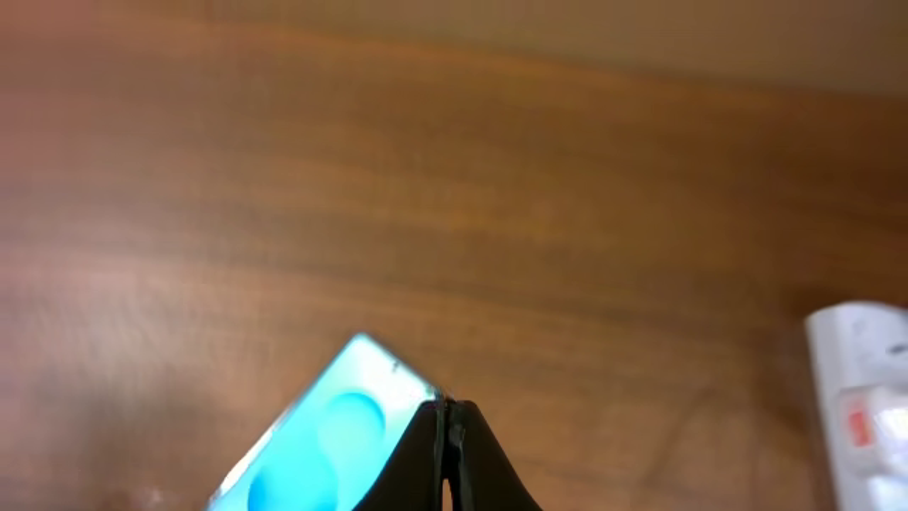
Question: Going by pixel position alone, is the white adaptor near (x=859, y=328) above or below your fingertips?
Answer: Above.

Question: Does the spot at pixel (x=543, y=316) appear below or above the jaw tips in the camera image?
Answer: Above.

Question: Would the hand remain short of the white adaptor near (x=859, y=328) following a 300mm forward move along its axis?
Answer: Nope.

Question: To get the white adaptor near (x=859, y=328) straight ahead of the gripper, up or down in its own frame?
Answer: Down.

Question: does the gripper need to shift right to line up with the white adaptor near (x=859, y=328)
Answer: Yep.

